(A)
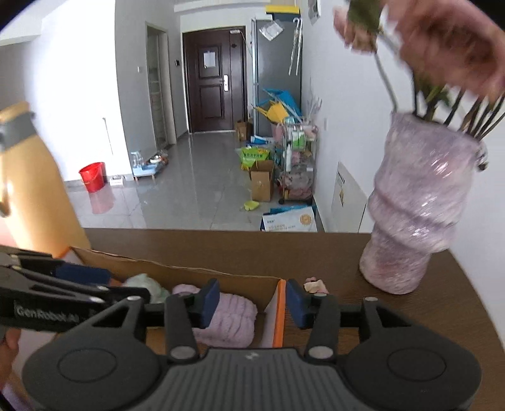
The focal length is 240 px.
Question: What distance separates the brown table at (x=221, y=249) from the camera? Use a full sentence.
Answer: The z-distance from the camera to the brown table at (x=221, y=249) is 39.0 centimetres.

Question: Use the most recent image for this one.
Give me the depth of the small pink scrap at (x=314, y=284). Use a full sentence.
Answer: The range from the camera to the small pink scrap at (x=314, y=284) is 31.4 centimetres.

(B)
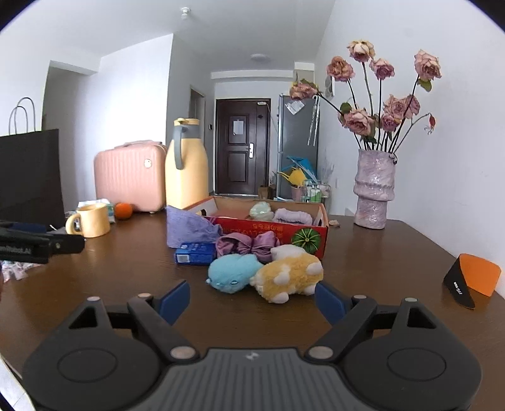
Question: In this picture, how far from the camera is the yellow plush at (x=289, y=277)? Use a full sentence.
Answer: The distance from the camera to the yellow plush at (x=289, y=277) is 31.3 centimetres.

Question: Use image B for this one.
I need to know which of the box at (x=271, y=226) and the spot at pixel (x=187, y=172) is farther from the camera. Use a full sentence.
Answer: From the camera's viewpoint, the farther of the box at (x=271, y=226) and the spot at pixel (x=187, y=172) is the spot at pixel (x=187, y=172).

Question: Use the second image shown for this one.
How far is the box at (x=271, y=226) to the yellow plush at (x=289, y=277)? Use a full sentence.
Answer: Measured point to point, the box at (x=271, y=226) and the yellow plush at (x=289, y=277) are 16.2 centimetres apart.

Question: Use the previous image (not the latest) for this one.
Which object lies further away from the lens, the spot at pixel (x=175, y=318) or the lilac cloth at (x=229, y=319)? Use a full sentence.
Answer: Given the spot at pixel (x=175, y=318) and the lilac cloth at (x=229, y=319), the farther one from the lens is the lilac cloth at (x=229, y=319).

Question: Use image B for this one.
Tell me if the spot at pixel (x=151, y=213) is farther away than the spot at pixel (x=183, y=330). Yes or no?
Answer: Yes.

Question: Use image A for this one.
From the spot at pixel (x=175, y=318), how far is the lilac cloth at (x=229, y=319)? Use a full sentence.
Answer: Taking depth into account, the spot at pixel (x=175, y=318) and the lilac cloth at (x=229, y=319) are 16.4 centimetres apart.

